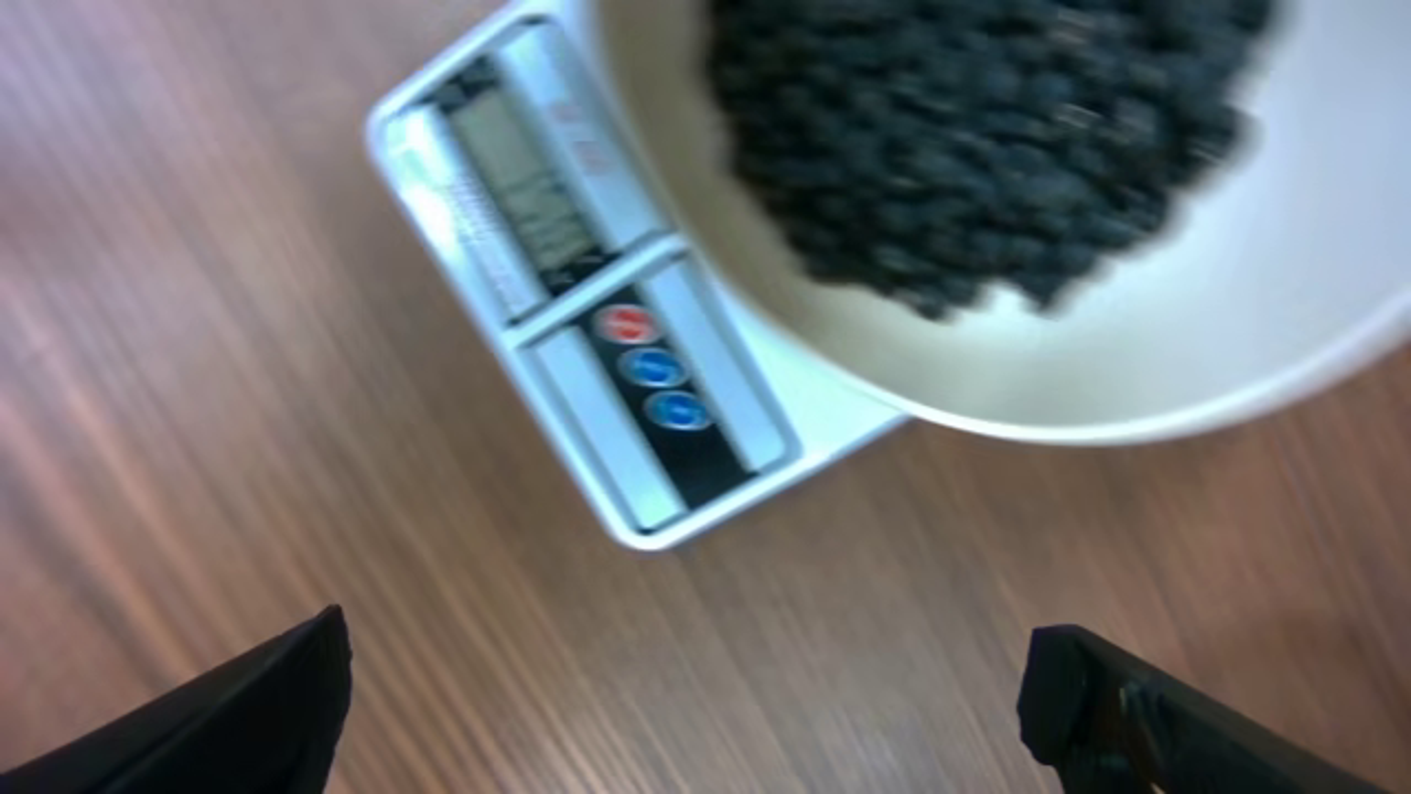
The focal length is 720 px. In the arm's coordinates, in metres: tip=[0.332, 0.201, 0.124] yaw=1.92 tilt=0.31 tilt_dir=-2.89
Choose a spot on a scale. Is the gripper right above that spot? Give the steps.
Scale: at (693, 411)
Going straight down, the gripper lands at: (687, 467)
Offset right in the image ≈ 0.002 m
Offset up in the image ≈ 0.016 m
Image right, in the arm's axes = (cos(yaw), sin(yaw)) = (cos(1.92), sin(1.92)) = (-0.342, 0.940)
Image up, in the arm's axes = (-sin(yaw), cos(yaw)) = (-0.940, -0.342)
Move = offset right × image right + offset up × image up = 0.002 × (-0.342, 0.940) + 0.016 × (-0.940, -0.342) = (-0.016, -0.004) m
New position = tip + move = (0.332, 0.201) + (-0.016, -0.004) = (0.316, 0.197) m
Length of the move = √((-0.016)² + (-0.004)²) = 0.016 m
Lined up (within 0.02 m)? 0.016 < 0.02, so yes
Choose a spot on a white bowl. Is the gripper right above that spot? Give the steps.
White bowl: at (1251, 307)
Going straight down, the gripper lands at: (687, 467)
Offset right in the image ≈ 0.109 m
Offset up in the image ≈ 0.047 m
Image right, in the arm's axes = (cos(yaw), sin(yaw)) = (cos(1.92), sin(1.92)) = (-0.342, 0.940)
Image up, in the arm's axes = (-sin(yaw), cos(yaw)) = (-0.940, -0.342)
Move = offset right × image right + offset up × image up = 0.109 × (-0.342, 0.940) + 0.047 × (-0.940, -0.342) = (-0.081, 0.086) m
New position = tip + move = (0.332, 0.201) + (-0.081, 0.086) = (0.251, 0.287) m
Length of the move = √((-0.081)² + 0.086²) = 0.118 m
Lined up (within 0.02 m)? 0.118 ≥ 0.02, so no
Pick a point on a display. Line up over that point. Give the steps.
Display: at (536, 206)
Going straight down, the gripper lands at: (687, 467)
Offset right in the image ≈ -0.042 m
Offset up in the image ≈ 0.074 m
Image right, in the arm's axes = (cos(yaw), sin(yaw)) = (cos(1.92), sin(1.92)) = (-0.342, 0.940)
Image up, in the arm's axes = (-sin(yaw), cos(yaw)) = (-0.940, -0.342)
Move = offset right × image right + offset up × image up = -0.042 × (-0.342, 0.940) + 0.074 × (-0.940, -0.342) = (-0.055, -0.065) m
New position = tip + move = (0.332, 0.201) + (-0.055, -0.065) = (0.277, 0.136) m
Length of the move = √((-0.055)² + (-0.065)²) = 0.085 m
Lined up already (within 0.02 m)? 0.085 ≥ 0.02, so no
